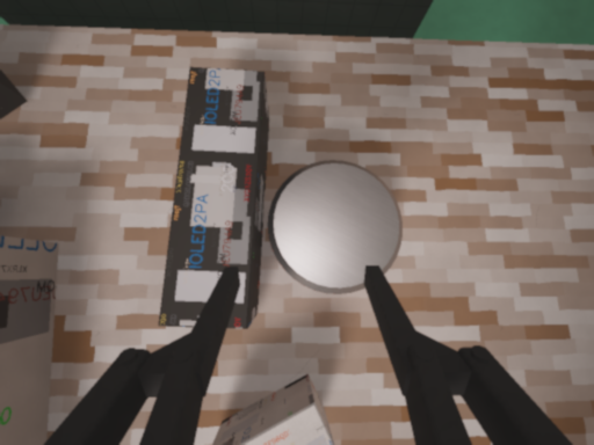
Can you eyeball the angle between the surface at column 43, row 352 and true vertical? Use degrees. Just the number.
0
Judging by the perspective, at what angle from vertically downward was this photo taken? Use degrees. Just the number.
11
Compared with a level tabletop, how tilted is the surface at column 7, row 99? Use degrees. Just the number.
90
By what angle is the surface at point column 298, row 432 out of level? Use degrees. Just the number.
0
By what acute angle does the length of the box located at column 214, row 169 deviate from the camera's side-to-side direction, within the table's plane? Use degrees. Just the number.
88
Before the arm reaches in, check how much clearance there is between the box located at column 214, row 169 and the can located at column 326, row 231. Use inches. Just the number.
0.2
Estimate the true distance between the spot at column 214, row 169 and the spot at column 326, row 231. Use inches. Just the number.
2.9
